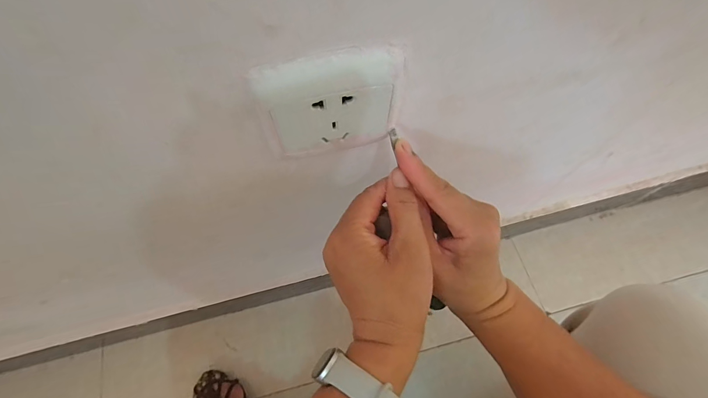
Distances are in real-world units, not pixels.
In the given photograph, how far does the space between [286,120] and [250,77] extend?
33 millimetres

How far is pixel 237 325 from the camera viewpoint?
0.65m

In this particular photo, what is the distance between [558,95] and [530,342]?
7.29 inches

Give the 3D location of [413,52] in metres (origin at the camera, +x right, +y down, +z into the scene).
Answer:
(0.032, -0.080, 0.190)

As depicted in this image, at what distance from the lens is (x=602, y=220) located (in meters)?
0.71

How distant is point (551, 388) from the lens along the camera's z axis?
235 mm

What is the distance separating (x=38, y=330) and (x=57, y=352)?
4.89 inches

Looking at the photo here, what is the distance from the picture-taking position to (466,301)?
0.830 ft

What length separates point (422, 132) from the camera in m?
0.27

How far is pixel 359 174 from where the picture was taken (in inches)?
11.98

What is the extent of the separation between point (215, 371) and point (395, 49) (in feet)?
2.06

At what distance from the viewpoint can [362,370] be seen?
0.20 metres

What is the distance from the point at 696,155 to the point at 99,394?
106.1 centimetres

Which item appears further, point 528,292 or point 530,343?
point 528,292

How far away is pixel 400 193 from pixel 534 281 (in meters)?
0.55

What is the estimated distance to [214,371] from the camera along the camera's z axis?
1.992 feet

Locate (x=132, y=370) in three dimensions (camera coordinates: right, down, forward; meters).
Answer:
(-0.405, 0.315, 0.640)

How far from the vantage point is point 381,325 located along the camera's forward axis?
0.704 ft

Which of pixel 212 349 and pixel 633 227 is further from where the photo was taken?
pixel 633 227

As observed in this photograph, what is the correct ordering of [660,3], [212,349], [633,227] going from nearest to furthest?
[660,3] → [212,349] → [633,227]

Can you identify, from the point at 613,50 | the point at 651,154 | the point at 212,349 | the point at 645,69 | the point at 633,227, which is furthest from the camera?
the point at 633,227

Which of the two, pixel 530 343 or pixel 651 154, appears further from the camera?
pixel 651 154

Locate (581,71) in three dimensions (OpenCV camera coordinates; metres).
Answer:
(0.161, -0.090, 0.247)
